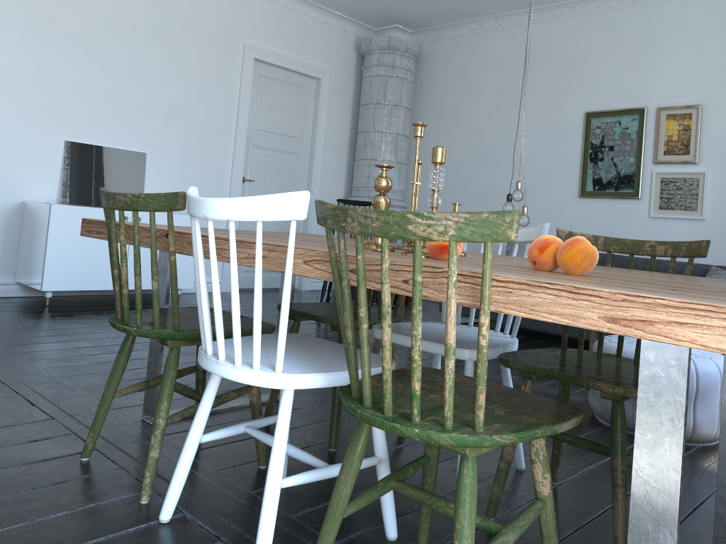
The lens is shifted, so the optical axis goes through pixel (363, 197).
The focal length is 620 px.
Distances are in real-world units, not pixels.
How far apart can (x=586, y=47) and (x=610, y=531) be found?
5086 mm

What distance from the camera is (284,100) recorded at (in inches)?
262

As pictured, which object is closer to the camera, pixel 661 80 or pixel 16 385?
pixel 16 385

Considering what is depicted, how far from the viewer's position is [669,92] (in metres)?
5.42

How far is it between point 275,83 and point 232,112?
0.68 meters

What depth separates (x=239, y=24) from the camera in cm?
614

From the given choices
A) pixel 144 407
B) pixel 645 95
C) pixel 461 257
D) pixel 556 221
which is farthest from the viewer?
pixel 556 221

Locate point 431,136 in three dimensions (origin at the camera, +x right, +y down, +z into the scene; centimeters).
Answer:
(78, -70, 716)

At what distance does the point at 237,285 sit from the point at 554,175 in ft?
17.0

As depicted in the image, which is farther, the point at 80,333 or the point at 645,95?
the point at 645,95

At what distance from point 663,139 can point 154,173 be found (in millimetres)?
4470

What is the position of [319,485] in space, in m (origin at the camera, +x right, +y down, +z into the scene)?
(-0.13, 0.85, 1.85)

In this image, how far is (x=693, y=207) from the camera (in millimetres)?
5211

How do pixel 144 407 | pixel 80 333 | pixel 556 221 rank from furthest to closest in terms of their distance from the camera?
pixel 556 221
pixel 80 333
pixel 144 407

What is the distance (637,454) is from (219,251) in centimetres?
104

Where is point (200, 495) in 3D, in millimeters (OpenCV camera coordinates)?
(-444, 814, 1704)

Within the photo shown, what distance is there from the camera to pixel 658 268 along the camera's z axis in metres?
4.98

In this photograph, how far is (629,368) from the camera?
176 cm

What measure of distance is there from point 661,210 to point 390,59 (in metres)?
3.22

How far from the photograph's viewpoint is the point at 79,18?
16.5ft

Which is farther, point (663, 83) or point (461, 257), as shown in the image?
point (663, 83)

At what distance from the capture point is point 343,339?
1.27 m

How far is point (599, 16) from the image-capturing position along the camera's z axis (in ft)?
19.4
